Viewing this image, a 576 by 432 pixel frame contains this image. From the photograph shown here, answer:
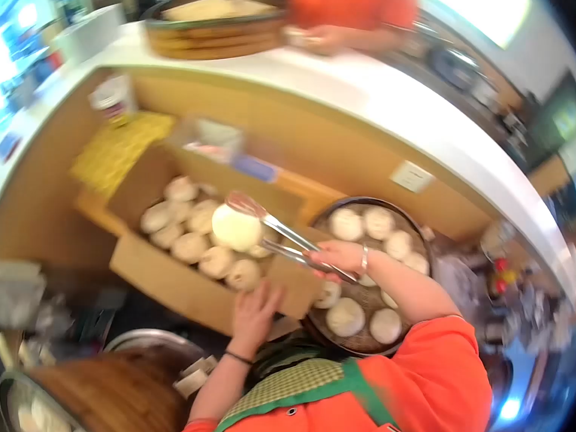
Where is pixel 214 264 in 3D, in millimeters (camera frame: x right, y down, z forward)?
(-174, 114, 521)

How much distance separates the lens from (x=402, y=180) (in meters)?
0.545

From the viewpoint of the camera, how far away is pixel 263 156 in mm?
680

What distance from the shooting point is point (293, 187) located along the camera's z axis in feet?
2.308

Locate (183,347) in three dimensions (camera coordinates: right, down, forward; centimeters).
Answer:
(-30.7, 39.5, 56.2)

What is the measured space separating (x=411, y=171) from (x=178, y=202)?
60.0 centimetres

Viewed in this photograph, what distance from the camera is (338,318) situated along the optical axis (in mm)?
479

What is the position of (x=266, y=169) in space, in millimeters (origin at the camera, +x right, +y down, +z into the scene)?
(-61, -137, 675)

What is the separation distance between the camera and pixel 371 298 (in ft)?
1.808

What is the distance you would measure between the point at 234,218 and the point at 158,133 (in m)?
0.443

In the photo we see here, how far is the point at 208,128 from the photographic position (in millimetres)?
600

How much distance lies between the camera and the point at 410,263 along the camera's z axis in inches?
21.99

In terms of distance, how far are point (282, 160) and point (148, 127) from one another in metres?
0.421

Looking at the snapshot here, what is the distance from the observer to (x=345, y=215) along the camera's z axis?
1.954ft

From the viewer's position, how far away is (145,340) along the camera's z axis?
1.785ft

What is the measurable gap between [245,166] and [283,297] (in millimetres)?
381
